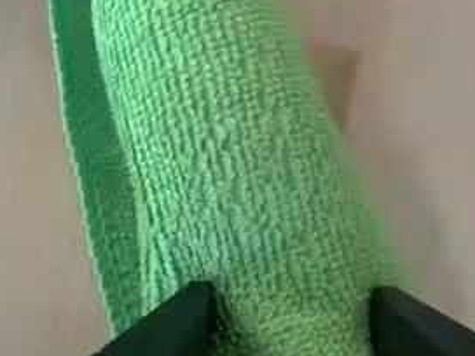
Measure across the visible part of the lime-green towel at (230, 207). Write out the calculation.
Real size ≈ 5.4 cm
Endpoints: (89, 239), (353, 181)
Size in the image = √((353 - 89)² + (239 - 181)²) = 270 px
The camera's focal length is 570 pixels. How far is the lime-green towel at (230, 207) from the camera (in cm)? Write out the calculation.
Distance = focal length · real size / size in the image = 570 · 5.4 / 270 = 11.4 cm
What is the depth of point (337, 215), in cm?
10.5
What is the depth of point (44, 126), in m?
0.120
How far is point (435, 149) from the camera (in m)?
0.136
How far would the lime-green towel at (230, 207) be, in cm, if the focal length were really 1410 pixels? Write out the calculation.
Distance = focal length · real size / size in the image = 1410 · 5.4 / 270 = 28.2 cm
